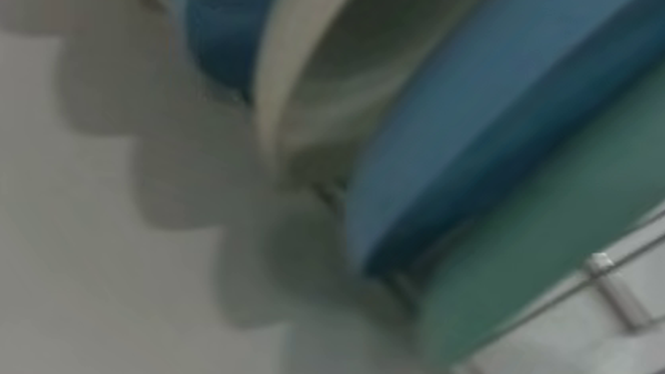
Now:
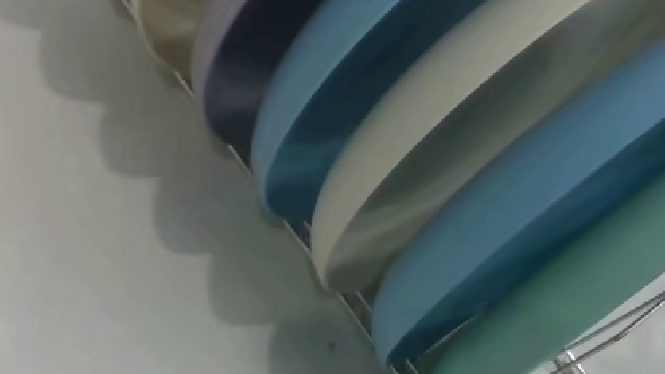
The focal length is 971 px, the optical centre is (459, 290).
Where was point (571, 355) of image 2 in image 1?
[609, 259]
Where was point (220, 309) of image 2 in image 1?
[153, 214]
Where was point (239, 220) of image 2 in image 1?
[178, 99]
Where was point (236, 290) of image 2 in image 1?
[174, 189]
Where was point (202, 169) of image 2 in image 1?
[129, 34]
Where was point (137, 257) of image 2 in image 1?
[42, 148]
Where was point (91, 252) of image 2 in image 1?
out of view
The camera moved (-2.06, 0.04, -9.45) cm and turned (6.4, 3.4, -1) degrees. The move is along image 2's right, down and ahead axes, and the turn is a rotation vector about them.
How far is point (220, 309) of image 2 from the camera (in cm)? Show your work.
Same point in image 1: (153, 214)
Lens distortion: small
With the camera's turn undone = (153, 214) rotated by (-6.4, -3.4, 1) degrees = (90, 316)
Parallax in x = 90 − 220 = -130 px
Pixels from centre = 90 − 459 = -369 px
Depth = (focal length × move right − pixels from centre × move ahead) ÷ parallax = (971 × (-2.06) − (-369) × (-9.45)) ÷ (-130) = (-2000.26 − 3487.05) ÷ (-130) = -5487.31 ÷ (-130) = 42.2 cm
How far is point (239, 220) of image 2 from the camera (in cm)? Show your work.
Same point in image 1: (178, 99)
Lens distortion: small
With the camera's turn undone = (178, 99) rotated by (-6.4, -3.4, 1) degrees = (122, 202)
Parallax in x = 122 − 239 = -117 px
Pixels from centre = 122 − 459 = -337 px
Depth = (focal length × move right − pixels from centre × move ahead) ÷ parallax = (971 × (-2.06) − (-337) × (-9.45)) ÷ (-117) = (-2000.26 − 3184.65) ÷ (-117) = -5184.91 ÷ (-117) = 44.3 cm
